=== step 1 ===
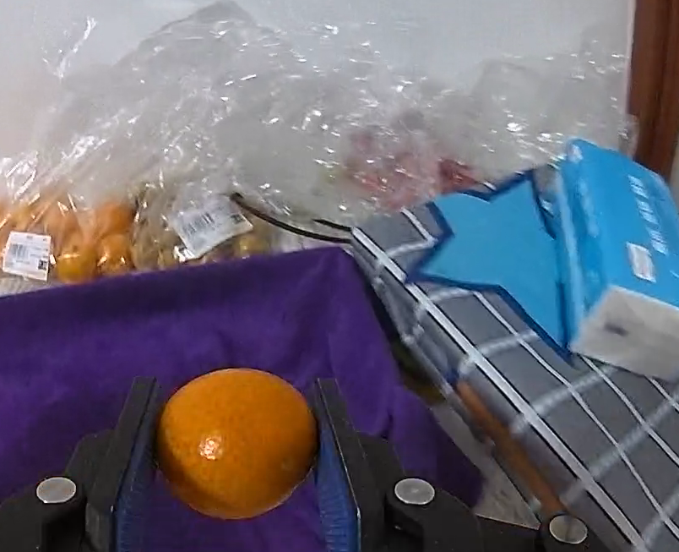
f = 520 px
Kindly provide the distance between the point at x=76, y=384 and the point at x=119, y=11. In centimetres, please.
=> approximately 30.7 cm
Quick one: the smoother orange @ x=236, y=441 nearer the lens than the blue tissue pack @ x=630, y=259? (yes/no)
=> yes
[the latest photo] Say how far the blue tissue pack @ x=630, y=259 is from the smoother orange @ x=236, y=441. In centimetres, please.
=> approximately 24.7 cm
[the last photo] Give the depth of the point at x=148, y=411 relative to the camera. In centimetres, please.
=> approximately 9.7 cm
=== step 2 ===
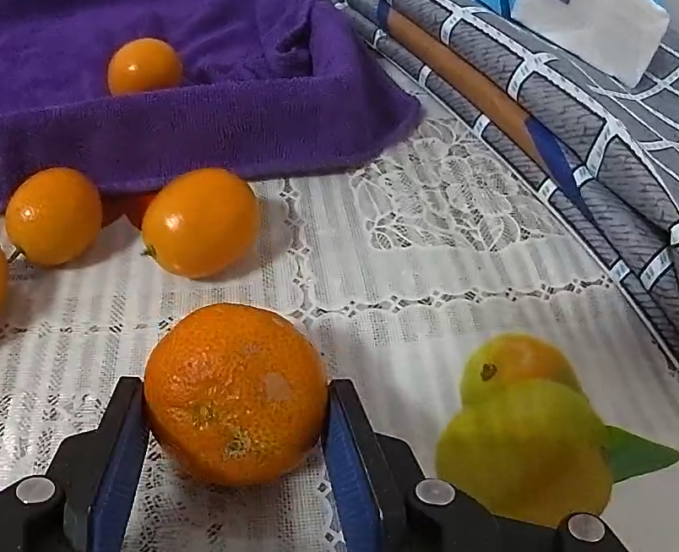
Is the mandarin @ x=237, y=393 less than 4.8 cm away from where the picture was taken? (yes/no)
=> no
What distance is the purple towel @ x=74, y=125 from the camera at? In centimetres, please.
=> approximately 15.5 cm
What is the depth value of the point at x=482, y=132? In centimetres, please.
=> approximately 21.0 cm
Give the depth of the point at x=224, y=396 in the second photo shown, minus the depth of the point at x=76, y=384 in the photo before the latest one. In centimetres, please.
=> -20.0 cm
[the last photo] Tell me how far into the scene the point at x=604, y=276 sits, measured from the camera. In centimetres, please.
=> approximately 17.3 cm
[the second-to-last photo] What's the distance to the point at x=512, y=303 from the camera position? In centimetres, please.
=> approximately 29.9 cm
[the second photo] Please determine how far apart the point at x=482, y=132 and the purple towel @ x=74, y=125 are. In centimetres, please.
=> approximately 16.1 cm
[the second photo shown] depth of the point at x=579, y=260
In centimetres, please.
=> approximately 17.6 cm
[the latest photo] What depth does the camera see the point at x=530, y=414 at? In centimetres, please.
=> approximately 13.5 cm
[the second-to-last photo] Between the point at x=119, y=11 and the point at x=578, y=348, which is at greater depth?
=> the point at x=119, y=11
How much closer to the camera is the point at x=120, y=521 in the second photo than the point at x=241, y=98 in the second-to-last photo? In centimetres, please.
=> 32.9 cm
